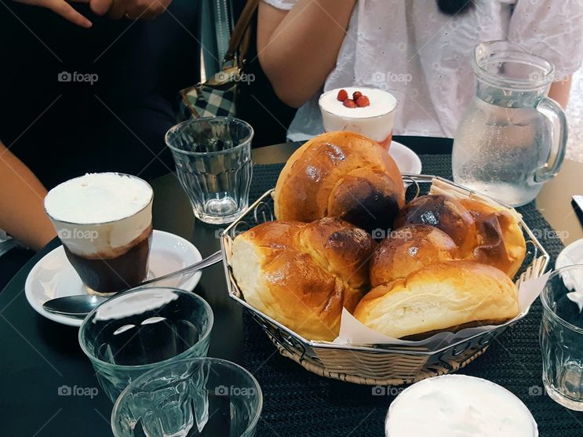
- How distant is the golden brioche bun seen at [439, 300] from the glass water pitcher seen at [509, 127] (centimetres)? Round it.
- roughly 27 cm
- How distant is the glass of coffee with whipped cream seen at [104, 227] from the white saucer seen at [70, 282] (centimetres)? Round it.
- roughly 7 cm
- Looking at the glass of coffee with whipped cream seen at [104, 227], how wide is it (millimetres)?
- roughly 71 mm
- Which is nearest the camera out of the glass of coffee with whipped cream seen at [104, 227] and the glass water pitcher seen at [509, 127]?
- The glass of coffee with whipped cream is nearer.
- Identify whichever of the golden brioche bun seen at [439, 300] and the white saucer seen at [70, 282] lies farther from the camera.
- Farther: the white saucer
